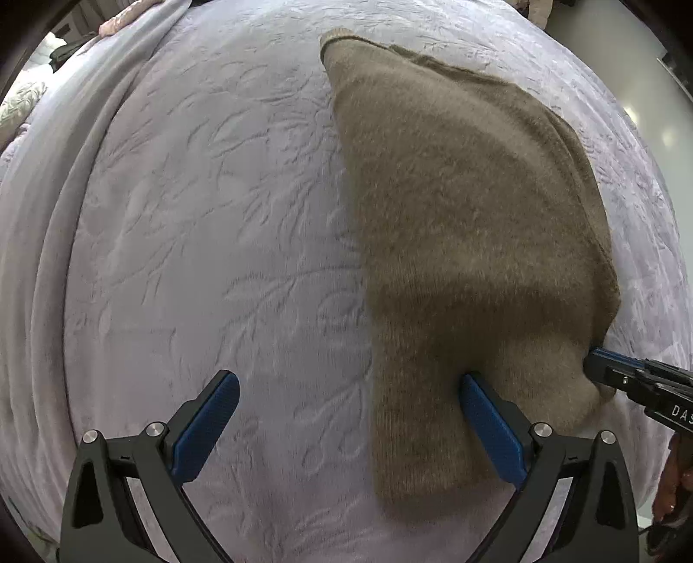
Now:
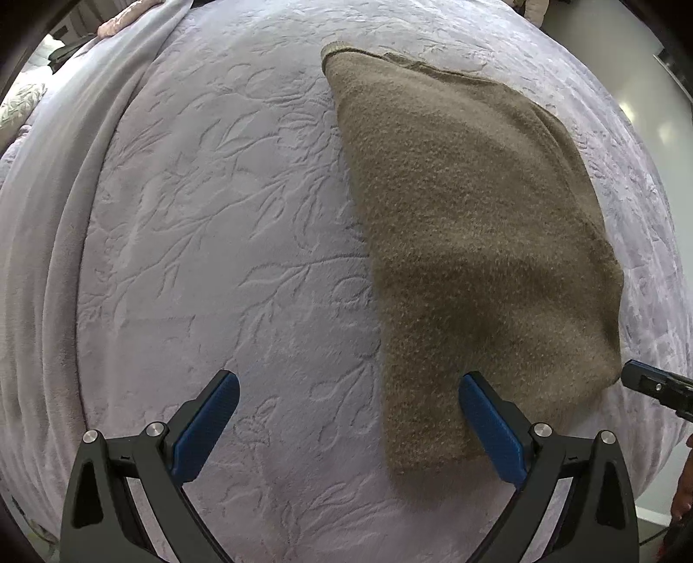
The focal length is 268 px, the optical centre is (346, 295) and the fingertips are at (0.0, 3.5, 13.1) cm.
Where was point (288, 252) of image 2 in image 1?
[272, 263]
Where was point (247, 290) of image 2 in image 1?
[229, 303]
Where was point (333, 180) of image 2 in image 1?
[323, 184]
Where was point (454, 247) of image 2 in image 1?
[461, 273]
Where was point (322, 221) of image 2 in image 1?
[310, 229]
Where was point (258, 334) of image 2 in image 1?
[240, 351]
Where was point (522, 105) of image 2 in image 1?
[535, 109]
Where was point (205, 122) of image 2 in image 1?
[194, 122]
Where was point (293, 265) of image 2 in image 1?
[277, 277]
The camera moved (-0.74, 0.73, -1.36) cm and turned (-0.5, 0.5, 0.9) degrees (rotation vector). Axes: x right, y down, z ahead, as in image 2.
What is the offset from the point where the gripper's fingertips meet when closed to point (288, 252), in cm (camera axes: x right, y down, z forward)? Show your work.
In image 1: (272, 263)
Lens distortion: small
Without the rotation = (272, 263) rotated by (0.5, -0.5, -0.9) degrees = (269, 262)
Disparity in x = 269 - 288 = -19 px
Pixels from centre = 269 - 346 = -77 px
Depth = (focal length * move right - pixels from centre * move ahead) / disparity = (268 * (-0.74) - (-77) * (-1.36)) / (-19) = (-198.32 - 104.72) / (-19) = -303.04 / (-19) = 15.9 cm
Right of the camera = (x - centre x) * depth / focal length = (288 - 346) * 15.9 / 268 = -3.4 cm
Down from the camera = (y - centre y) * depth / focal length = (252 - 295) * 15.9 / 268 = -2.6 cm
Offset = (right, down, depth) - fingertips = (-3.4, -2.6, 15.9) - (0.0, 3.5, 13.1) = (-3.4, -6.1, 2.8) cm
If I closed now, would that point be between the fingertips? no
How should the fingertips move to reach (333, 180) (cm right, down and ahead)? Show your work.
In image 1: (323, 184)
Lens distortion: small
Without the rotation = (323, 184) rotated by (0.5, -0.5, -0.9) degrees = (319, 182)
Disparity in x = 319 - 333 = -14 px
Pixels from centre = 319 - 346 = -27 px
Depth = (focal length * move right - pixels from centre * move ahead) / disparity = (268 * (-0.74) - (-27) * (-1.36)) / (-14) = (-198.32 - 36.72) / (-14) = -235.04 / (-14) = 16.8 cm
Right of the camera ≈ -0.8 cm
Down from the camera ≈ -7.7 cm
Offset = (right, down, depth) - fingertips = (-0.8, -7.7, 16.8) - (0.0, 3.5, 13.1) = (-0.8, -11.2, 3.7) cm
If I closed now, would that point be between the fingertips? no
